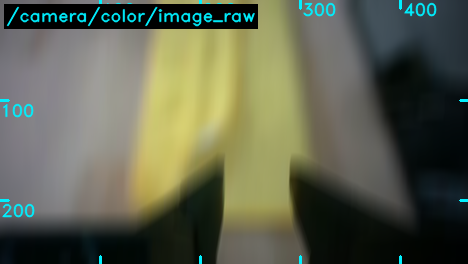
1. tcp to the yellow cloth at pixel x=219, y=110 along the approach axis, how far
The yellow cloth at pixel x=219, y=110 is 10.1 cm ahead.
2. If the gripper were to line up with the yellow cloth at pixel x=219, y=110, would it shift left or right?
The yellow cloth at pixel x=219, y=110? left.
